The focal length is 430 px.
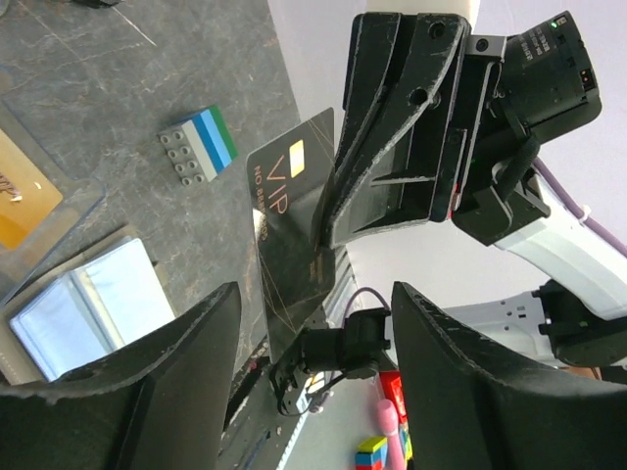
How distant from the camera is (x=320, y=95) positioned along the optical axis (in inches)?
30.28

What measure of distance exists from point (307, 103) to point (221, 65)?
0.795ft

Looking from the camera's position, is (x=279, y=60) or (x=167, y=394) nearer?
(x=167, y=394)

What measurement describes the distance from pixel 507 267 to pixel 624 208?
0.693 ft

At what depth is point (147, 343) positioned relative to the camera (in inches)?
3.58

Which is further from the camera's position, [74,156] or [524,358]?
[74,156]

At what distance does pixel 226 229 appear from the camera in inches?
20.49

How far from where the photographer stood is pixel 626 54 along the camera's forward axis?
611 millimetres

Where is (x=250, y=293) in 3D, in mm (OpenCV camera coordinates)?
(-81, 75, 549)

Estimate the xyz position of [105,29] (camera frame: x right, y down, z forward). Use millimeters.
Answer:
(-191, -188, 391)

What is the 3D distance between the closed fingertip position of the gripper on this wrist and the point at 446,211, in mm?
106

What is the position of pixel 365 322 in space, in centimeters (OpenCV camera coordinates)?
(7.2, 12.1, 58.4)

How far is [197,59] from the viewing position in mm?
515

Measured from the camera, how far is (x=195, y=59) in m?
0.512

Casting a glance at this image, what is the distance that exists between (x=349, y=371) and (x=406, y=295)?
1.576 ft

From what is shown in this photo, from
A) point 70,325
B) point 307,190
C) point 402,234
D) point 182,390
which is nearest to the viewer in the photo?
point 182,390

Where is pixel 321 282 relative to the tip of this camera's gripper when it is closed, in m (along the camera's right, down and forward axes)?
(0.003, 0.001, 0.033)

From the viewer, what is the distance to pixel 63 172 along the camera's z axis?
33.1 cm

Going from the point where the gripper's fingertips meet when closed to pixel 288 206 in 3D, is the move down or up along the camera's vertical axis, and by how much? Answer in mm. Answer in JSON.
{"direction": "up", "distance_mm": 29}

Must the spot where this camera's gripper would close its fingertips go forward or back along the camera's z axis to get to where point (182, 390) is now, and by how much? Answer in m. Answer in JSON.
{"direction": "back", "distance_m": 0.065}

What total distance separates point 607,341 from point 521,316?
86 millimetres

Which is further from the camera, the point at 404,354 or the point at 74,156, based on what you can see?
the point at 74,156

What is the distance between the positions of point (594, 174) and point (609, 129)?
0.243 ft

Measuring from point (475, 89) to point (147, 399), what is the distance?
0.700 ft

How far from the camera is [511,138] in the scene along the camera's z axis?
0.958 ft

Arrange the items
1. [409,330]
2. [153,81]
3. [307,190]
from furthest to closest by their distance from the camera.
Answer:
1. [153,81]
2. [307,190]
3. [409,330]

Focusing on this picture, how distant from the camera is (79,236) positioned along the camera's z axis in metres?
0.336
